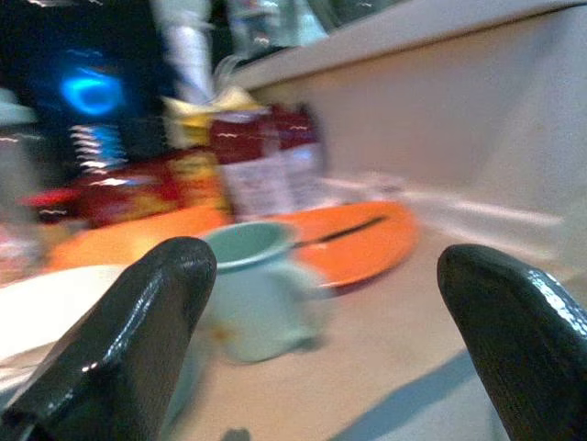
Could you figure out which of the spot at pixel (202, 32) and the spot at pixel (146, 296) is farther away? The spot at pixel (202, 32) is the more distant one.
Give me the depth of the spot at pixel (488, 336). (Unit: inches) Looks like 3.1 inches.
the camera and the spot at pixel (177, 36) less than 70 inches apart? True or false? True
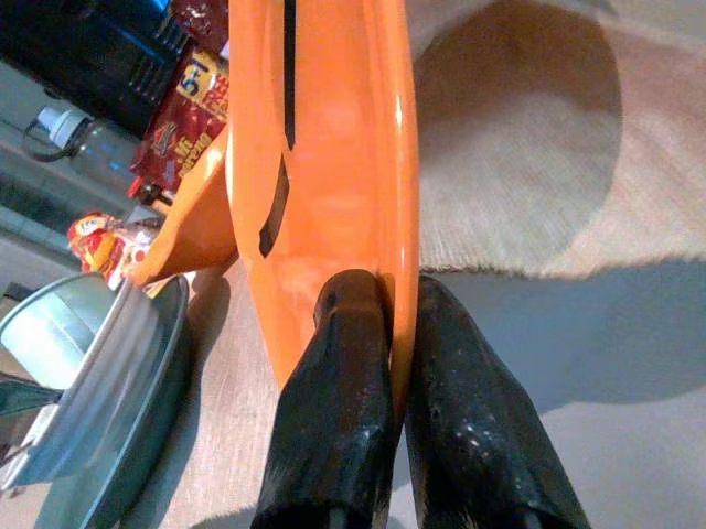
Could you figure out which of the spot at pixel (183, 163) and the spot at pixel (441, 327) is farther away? The spot at pixel (183, 163) is the more distant one.
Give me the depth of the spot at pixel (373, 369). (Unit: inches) Looks like 2.5 inches.
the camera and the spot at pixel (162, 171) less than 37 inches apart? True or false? True
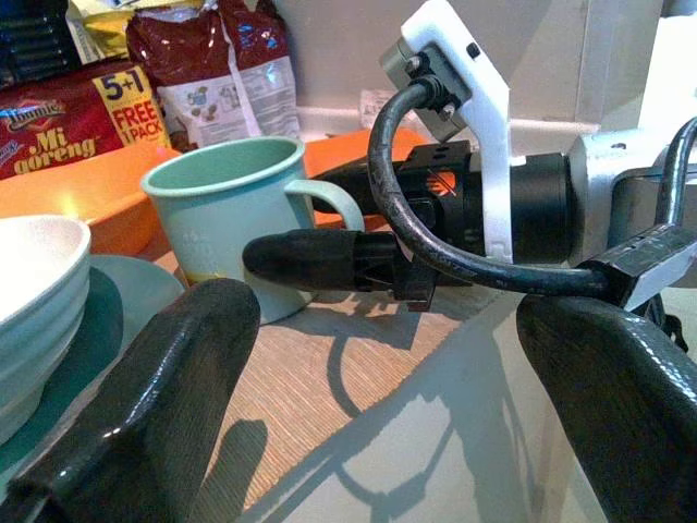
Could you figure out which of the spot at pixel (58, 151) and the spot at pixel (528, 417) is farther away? The spot at pixel (528, 417) is the more distant one.
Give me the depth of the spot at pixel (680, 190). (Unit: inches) Looks like 4.8 inches.
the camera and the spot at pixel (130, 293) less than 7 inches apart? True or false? False
